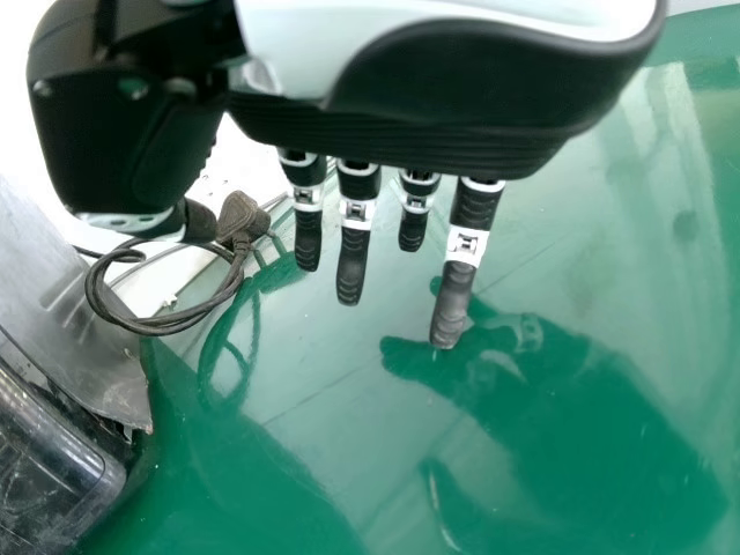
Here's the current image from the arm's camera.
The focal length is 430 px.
What distance separates the point at (42, 439) from the camera (millimeters)? Answer in a sentence.
The point at (42, 439) appears at a camera distance of 154 mm.

Estimate the real-world distance between the point at (474, 488) and the point at (562, 524). Answer in millimeters. Answer in a sentence.
Measured in 3D, the distance from the point at (474, 488) to the point at (562, 524) is 29 mm.

Can you estimate how far the point at (42, 439) is from the point at (552, 392) (millimeters)? Answer in a sentence.
The point at (552, 392) and the point at (42, 439) sit about 227 mm from each other.

Which is further into the scene, the point at (552, 392) or the point at (655, 400)? Answer in a sentence.
Between the point at (552, 392) and the point at (655, 400), the one lying at greater depth is the point at (552, 392).

Need the farther of the point at (219, 486) and the point at (725, 375) from the camera. Answer in a sentence.
Out of the point at (219, 486) and the point at (725, 375), the one further from the camera is the point at (219, 486).

